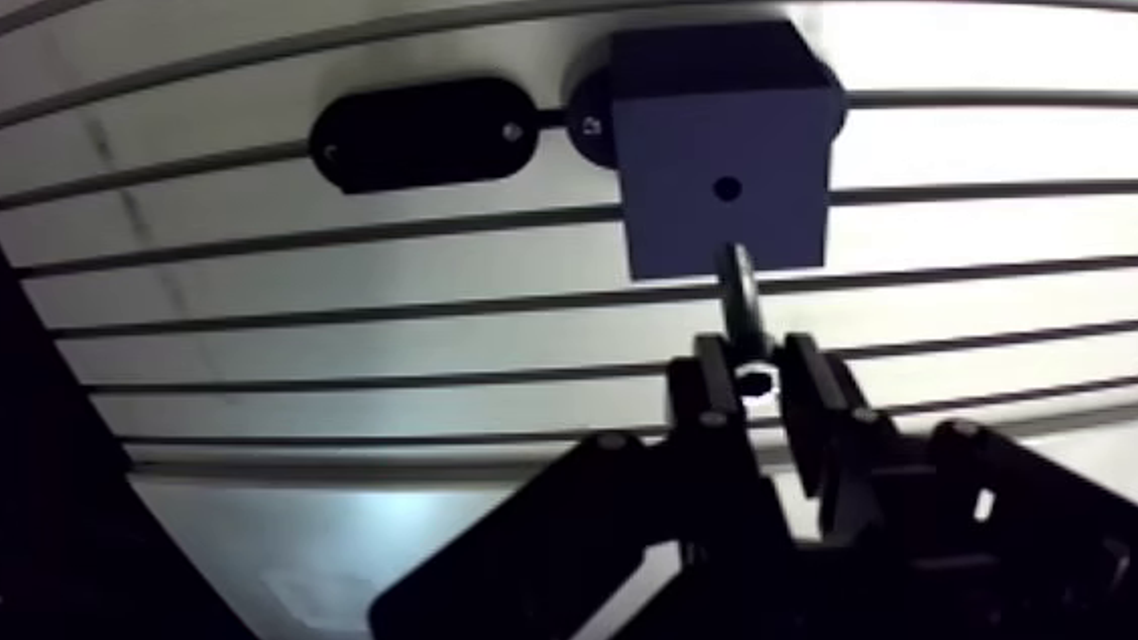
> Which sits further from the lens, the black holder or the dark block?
the black holder
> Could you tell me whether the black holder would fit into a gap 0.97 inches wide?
no
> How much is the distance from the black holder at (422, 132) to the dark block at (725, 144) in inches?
5.2 inches
